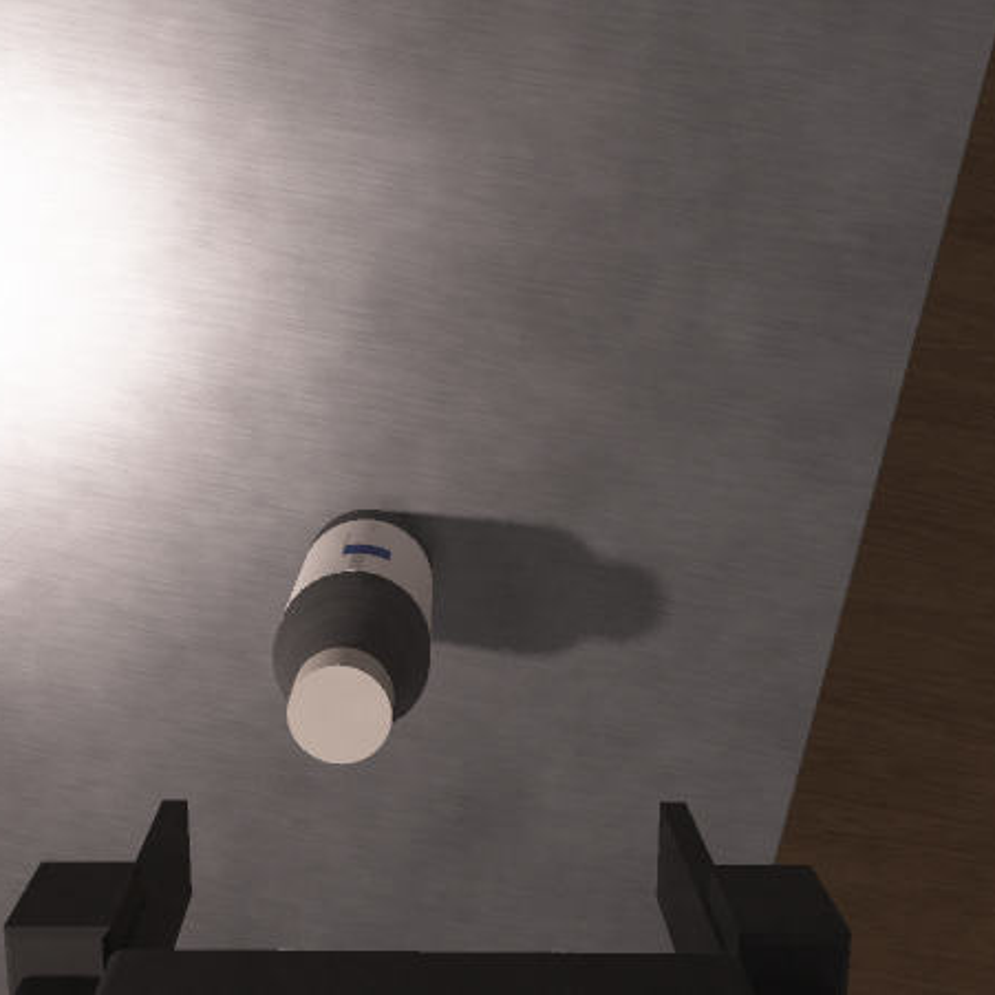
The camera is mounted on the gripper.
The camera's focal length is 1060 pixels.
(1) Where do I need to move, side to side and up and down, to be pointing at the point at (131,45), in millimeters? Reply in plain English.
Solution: The end effector points straight at the point at (131,45) after shifting 109 mm left and 170 mm up.
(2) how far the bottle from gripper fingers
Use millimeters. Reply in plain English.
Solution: The separation between the fingertips and the bottle measures 138 mm.
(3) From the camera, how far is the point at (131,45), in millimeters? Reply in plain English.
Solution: The distance from the camera to the point at (131,45) is 397 mm.
